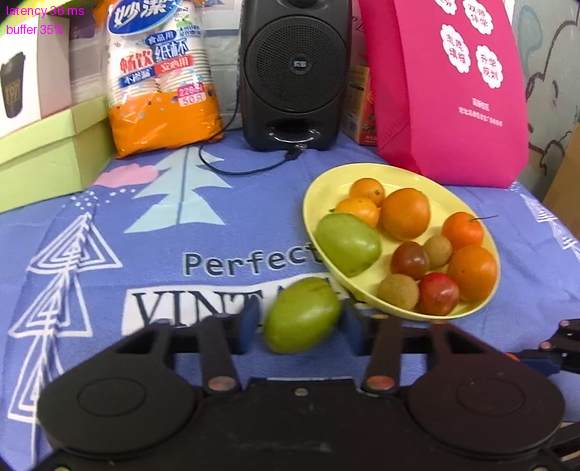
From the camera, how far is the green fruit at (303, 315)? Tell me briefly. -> Maybe 13.0 cm.
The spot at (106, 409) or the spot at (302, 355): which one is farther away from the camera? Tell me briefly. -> The spot at (302, 355) is further away.
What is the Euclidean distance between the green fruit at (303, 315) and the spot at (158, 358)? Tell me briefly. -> It comes to 7.7 cm.
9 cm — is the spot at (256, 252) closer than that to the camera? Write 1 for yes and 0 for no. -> 0
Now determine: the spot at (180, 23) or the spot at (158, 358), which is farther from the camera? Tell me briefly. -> The spot at (180, 23) is the farther one.
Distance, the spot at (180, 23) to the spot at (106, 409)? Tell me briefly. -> Approximately 37.2 cm.
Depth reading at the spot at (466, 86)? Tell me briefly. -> Looks like 26.2 cm.
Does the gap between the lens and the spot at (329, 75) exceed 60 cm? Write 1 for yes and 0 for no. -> 0
